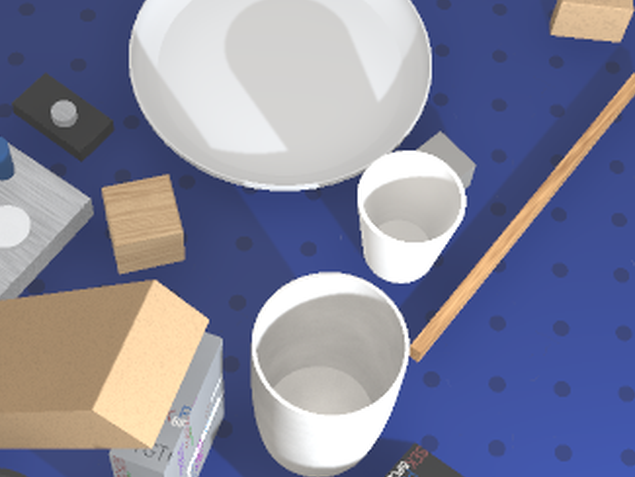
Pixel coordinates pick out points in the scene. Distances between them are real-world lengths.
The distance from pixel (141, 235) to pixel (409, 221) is 7.4 inches.
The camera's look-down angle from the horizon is 63 degrees.
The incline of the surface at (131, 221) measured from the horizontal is 0 degrees.
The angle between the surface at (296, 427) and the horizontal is 89 degrees.
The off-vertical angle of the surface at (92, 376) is 43 degrees.
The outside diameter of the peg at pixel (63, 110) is 0.7 inches.
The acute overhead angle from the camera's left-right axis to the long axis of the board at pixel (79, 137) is 37 degrees.
